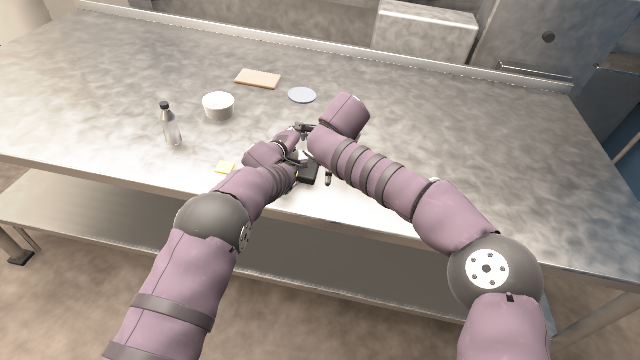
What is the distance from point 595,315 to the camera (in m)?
1.122

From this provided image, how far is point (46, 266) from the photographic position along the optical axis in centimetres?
168.0

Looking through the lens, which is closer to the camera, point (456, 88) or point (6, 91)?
point (6, 91)

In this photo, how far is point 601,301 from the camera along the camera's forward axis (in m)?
1.845

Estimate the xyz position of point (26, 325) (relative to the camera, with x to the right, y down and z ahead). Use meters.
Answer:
(-1.314, 0.651, 1.482)

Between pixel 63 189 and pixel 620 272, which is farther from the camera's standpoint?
pixel 63 189

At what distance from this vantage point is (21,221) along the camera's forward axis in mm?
1439

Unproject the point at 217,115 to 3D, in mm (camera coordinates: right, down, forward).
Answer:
(-372, -234, 1202)

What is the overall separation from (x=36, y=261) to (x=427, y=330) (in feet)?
6.594

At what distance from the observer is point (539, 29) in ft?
5.900

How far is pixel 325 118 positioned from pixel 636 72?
7.155 feet

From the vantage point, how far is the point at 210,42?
1.661 metres

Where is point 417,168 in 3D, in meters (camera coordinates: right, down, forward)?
(0.337, -0.040, 1.143)

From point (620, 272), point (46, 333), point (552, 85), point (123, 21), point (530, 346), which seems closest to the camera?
point (530, 346)

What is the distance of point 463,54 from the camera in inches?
77.15

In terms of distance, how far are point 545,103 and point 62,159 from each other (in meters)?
1.947

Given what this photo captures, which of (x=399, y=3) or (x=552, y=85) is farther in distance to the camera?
(x=399, y=3)

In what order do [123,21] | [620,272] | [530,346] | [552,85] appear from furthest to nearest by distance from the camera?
[123,21], [552,85], [620,272], [530,346]

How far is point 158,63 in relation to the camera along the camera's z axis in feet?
4.820

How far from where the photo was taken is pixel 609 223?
1.048 m

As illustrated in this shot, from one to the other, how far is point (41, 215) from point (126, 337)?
1.539m

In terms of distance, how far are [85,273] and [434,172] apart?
174.1cm

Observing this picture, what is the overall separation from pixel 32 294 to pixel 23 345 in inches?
9.61
